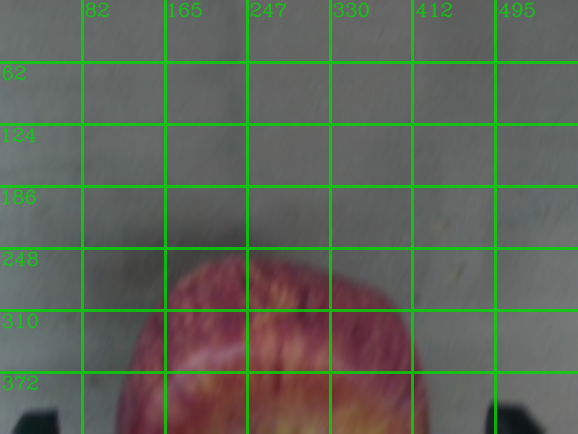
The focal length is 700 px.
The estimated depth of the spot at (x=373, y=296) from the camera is 14.3 centimeters.
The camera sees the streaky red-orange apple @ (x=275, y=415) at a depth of 12.1 centimeters.
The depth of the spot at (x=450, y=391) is 19.4 centimeters.
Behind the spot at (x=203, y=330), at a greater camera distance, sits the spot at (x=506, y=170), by 5.8 centimeters.
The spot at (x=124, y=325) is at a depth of 17.6 centimeters.
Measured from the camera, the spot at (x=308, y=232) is 17.9 centimeters away.
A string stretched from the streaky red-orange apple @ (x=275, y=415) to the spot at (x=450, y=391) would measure 8.6 centimeters.
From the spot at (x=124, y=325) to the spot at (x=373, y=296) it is 6.8 centimeters.
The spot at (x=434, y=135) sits 17.9 centimeters from the camera.
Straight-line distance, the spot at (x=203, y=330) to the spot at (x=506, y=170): 9.7 centimeters.
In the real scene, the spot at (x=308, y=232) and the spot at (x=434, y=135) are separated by 4.0 centimeters, point to point.
